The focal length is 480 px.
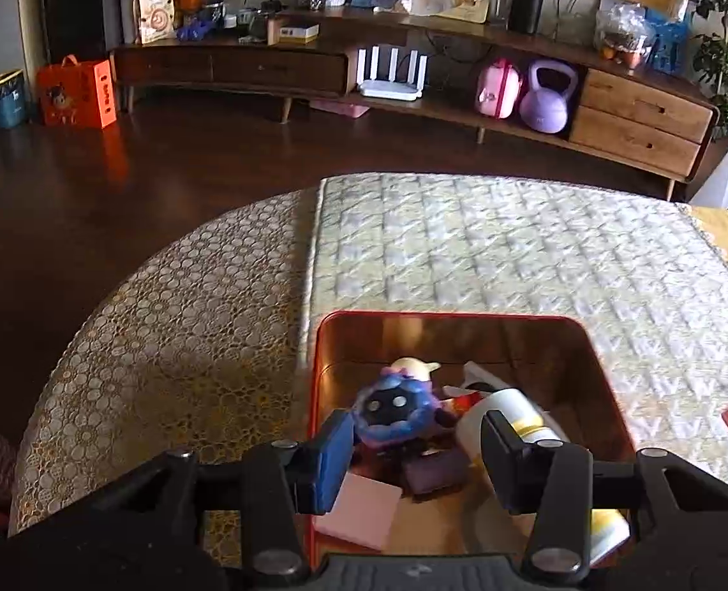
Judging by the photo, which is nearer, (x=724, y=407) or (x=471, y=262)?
(x=724, y=407)

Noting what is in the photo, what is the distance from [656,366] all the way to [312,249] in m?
0.34

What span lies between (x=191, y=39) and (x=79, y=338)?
1831 mm

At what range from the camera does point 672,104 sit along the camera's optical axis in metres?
1.32

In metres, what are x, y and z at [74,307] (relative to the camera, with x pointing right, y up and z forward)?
(-0.755, -0.026, 1.080)

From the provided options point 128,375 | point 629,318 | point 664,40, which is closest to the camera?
point 128,375

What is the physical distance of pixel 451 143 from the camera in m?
1.80

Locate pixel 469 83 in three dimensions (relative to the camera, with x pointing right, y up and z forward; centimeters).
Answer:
(41.3, 87.0, 178.2)

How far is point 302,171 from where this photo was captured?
1586mm

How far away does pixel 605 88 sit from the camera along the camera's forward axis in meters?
1.38

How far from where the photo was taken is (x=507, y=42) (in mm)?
1444

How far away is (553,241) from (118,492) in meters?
0.50

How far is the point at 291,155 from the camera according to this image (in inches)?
65.70

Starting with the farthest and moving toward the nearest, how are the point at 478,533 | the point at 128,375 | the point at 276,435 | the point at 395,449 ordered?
the point at 128,375
the point at 276,435
the point at 395,449
the point at 478,533

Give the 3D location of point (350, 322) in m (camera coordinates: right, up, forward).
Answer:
(-0.009, -0.017, 0.311)

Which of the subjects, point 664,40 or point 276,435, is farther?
point 664,40

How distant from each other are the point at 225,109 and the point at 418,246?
1821 mm

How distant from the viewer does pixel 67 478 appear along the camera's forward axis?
26.9 centimetres

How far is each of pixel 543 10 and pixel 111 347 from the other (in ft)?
6.26

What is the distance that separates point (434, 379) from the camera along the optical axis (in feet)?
1.09

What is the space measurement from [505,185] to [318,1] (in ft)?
4.90

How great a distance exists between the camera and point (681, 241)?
1.703 feet

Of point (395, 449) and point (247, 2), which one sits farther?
point (247, 2)
